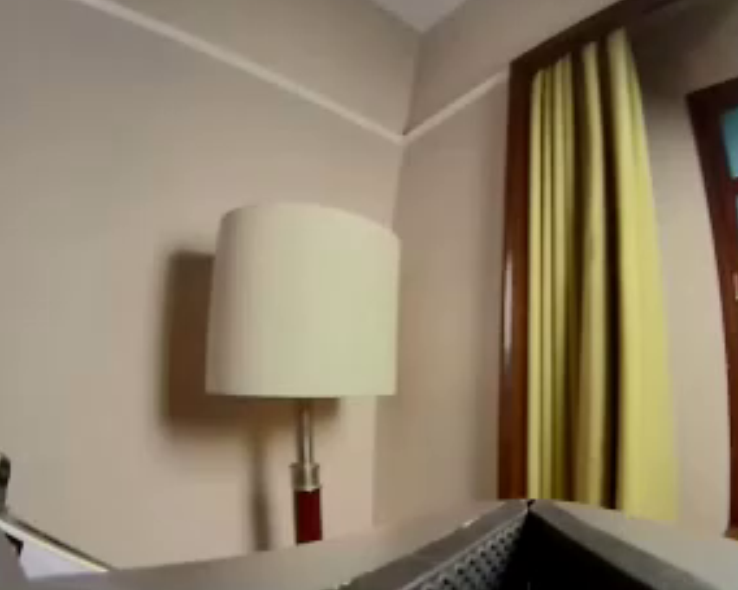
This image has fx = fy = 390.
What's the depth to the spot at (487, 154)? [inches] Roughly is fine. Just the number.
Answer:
44
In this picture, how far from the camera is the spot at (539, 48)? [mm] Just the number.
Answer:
941
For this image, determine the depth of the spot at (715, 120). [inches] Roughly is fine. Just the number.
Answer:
27
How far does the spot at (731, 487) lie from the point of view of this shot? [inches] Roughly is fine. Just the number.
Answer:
21
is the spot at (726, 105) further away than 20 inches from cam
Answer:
Yes
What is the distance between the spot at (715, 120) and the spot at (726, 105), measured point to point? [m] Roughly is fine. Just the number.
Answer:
0.05
